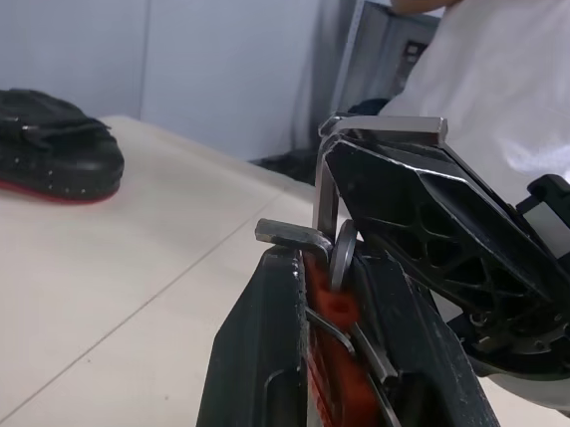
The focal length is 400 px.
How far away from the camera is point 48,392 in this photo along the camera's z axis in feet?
0.780

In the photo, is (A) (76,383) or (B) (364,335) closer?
(B) (364,335)

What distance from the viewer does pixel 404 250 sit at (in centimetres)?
8.7

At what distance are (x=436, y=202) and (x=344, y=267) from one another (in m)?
0.024

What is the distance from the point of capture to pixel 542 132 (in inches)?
20.18

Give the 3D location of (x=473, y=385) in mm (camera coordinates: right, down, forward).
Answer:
(28, 26, 58)

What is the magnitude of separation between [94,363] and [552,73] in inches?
23.60

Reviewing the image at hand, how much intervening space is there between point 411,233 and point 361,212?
12mm

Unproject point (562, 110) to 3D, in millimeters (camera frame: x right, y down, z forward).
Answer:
(354, -131, 499)

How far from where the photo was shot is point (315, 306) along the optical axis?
78 mm

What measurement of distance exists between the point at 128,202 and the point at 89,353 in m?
0.237

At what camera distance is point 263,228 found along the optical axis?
86 mm

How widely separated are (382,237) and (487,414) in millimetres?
41

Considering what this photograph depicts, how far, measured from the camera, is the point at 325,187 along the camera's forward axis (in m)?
0.088

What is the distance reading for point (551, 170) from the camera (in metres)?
0.511

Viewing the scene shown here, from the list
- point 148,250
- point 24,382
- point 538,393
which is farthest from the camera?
point 148,250

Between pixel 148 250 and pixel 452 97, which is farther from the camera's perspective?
pixel 452 97

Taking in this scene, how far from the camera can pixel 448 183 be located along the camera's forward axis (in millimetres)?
82

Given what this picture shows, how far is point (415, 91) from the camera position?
0.618 m

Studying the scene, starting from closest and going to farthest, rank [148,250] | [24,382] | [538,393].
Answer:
[538,393] → [24,382] → [148,250]

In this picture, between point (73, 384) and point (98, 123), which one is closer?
point (73, 384)

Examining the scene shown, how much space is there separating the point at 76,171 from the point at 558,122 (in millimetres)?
584

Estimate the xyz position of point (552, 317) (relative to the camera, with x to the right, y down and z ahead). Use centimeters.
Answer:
(5.8, 2.3, 8.4)
